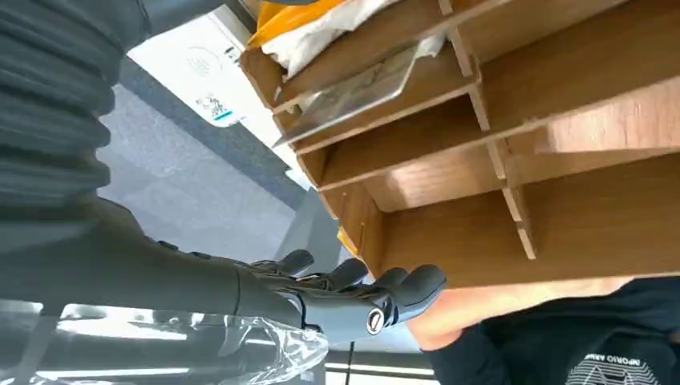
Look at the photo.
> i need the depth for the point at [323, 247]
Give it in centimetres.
142.1cm
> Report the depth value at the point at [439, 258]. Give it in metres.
0.227m
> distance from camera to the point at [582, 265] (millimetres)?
179mm
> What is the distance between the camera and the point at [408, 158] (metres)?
0.181m
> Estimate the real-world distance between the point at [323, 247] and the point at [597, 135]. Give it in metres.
1.279m
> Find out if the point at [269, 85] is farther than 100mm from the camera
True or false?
true
